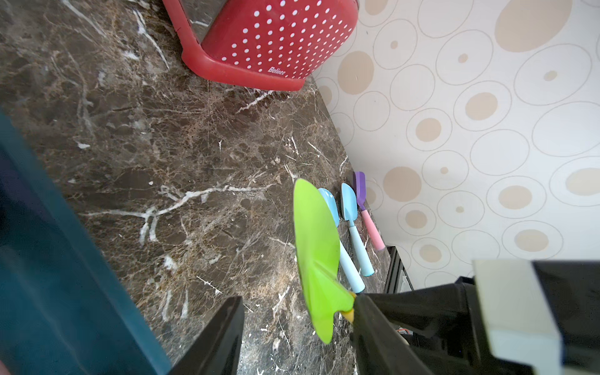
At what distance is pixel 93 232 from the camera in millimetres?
171

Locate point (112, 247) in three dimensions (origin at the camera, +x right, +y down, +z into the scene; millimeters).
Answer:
(-156, 47, 177)

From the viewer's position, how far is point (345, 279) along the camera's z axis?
1.396 ft

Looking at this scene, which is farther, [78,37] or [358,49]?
[358,49]

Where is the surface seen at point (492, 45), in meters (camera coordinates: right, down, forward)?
(0.426, -0.291, 0.457)

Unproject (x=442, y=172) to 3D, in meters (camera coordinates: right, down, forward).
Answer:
(0.399, -0.038, 0.575)

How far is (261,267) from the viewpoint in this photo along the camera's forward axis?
28.2cm

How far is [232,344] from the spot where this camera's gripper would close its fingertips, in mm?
30

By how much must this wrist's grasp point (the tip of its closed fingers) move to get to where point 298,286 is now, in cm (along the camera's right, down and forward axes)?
(0.1, 9.2, 22.6)

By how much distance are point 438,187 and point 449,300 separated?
0.535 meters

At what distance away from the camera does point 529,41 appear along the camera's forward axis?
430 mm

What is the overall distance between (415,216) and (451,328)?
546mm

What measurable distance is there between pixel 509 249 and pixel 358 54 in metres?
0.637

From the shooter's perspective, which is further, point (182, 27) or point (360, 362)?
point (182, 27)

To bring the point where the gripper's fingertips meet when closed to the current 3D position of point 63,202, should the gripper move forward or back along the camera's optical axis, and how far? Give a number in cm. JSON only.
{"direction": "forward", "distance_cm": 1.7}

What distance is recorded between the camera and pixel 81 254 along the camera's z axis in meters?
0.111

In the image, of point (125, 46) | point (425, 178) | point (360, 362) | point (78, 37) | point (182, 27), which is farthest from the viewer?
point (425, 178)

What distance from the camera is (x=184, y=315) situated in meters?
0.201

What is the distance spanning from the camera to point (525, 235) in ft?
1.729

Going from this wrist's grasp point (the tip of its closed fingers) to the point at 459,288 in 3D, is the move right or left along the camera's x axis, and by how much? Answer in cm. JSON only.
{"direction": "right", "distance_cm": 11.6}

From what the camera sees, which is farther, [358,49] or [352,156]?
[352,156]

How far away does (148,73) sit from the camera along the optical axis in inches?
9.58

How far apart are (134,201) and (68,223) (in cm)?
9.2

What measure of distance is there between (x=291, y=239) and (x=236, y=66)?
25.7cm

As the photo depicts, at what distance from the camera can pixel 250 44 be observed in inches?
10.75

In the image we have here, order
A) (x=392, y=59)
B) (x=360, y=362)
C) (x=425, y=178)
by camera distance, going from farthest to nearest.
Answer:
1. (x=425, y=178)
2. (x=392, y=59)
3. (x=360, y=362)

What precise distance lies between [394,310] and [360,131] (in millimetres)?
560
